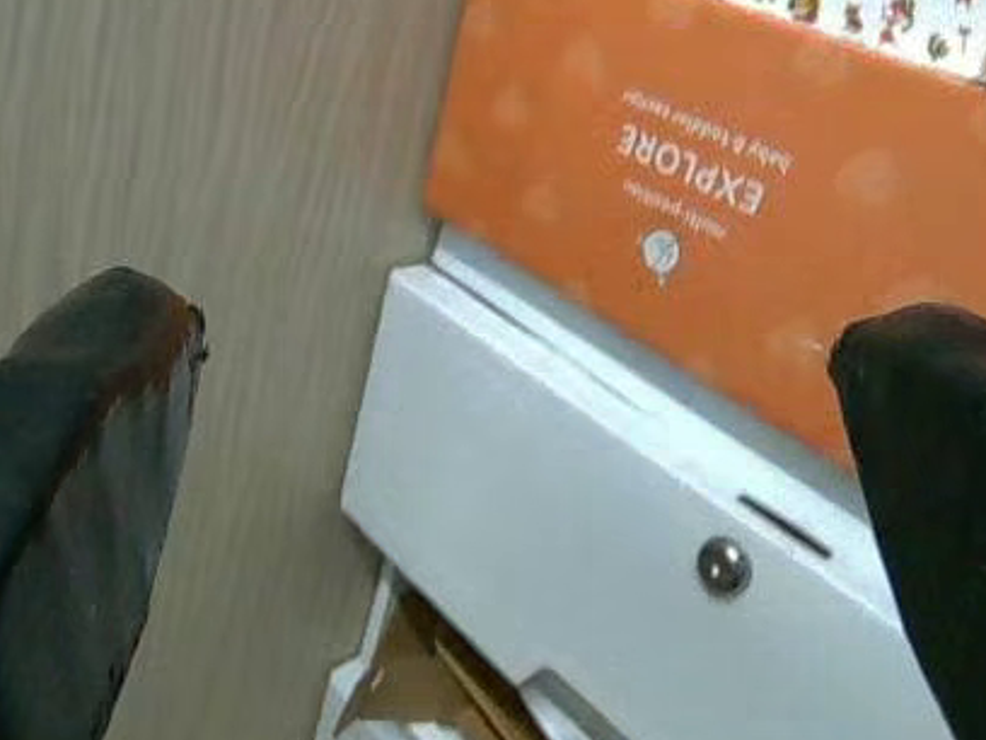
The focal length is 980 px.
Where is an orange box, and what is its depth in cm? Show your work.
Pixel: (740, 185)
Opposite edges: (715, 388), (831, 39)
Size in the image = √((831 - 715)² + (388 - 39)²) = 368 px
Physical size ≈ 12.5 cm
Distance = focal length · physical size / size in the image = 980 · 12.5 / 368 = 33.3 cm
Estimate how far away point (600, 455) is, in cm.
37.8
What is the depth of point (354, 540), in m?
0.51
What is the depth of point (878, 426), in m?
0.09
